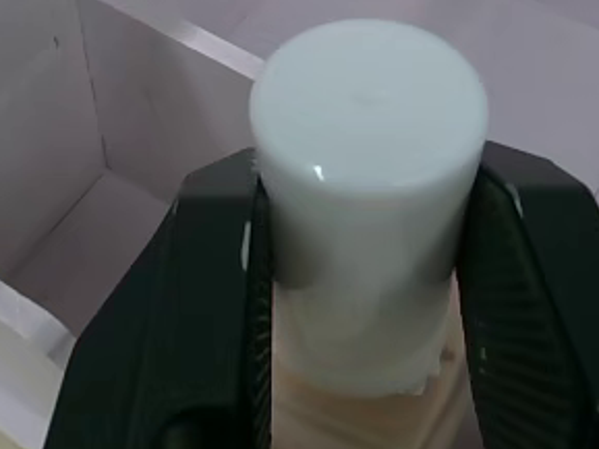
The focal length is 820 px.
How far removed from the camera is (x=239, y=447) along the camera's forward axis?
65mm

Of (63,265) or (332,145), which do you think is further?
(63,265)

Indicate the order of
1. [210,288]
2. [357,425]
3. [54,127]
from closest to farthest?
[210,288] < [357,425] < [54,127]

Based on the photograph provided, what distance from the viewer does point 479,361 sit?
0.285 ft

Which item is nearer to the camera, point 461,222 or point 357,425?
point 461,222

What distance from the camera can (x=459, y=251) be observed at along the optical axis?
0.311ft

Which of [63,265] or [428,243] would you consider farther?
[63,265]

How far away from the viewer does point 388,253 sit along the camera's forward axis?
0.09 meters

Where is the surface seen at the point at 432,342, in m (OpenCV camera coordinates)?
(0.017, 0.015, 0.106)

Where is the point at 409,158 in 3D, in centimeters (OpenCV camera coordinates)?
(1.1, -0.7, 8.0)

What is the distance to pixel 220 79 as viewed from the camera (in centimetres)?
14.1

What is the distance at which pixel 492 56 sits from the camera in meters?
0.23

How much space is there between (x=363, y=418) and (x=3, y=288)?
0.06 m

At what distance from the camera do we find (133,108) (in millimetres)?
165

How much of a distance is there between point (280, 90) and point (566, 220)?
0.03m

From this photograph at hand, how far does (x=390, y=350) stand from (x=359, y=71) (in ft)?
0.12

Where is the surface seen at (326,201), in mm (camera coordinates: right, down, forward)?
(3, -2, 81)

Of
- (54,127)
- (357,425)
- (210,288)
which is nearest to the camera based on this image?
(210,288)

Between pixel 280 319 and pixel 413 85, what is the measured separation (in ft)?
0.12

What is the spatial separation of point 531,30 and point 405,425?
15.0 cm

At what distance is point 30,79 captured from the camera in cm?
14.7

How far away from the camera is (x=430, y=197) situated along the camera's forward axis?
81 mm
